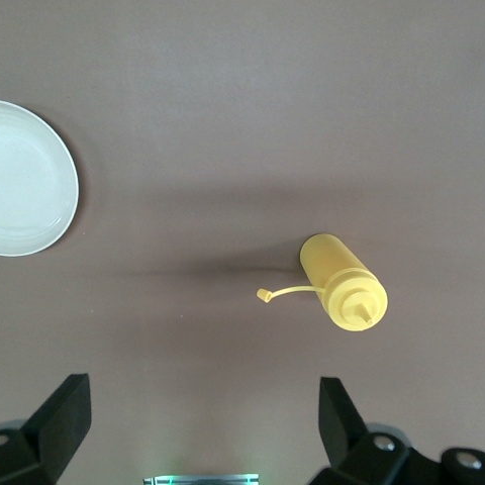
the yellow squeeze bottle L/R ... Right
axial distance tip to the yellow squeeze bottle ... 22.3 cm
